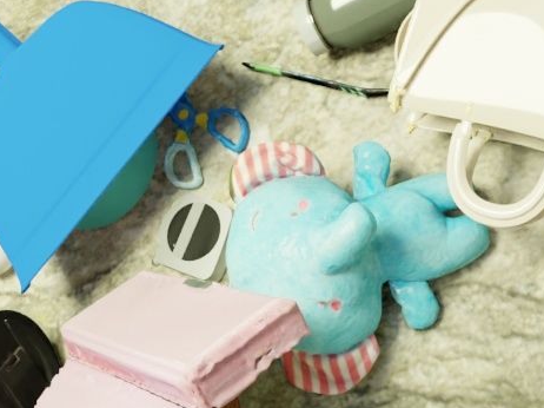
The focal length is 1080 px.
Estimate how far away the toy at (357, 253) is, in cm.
73.7
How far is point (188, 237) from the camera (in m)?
0.84
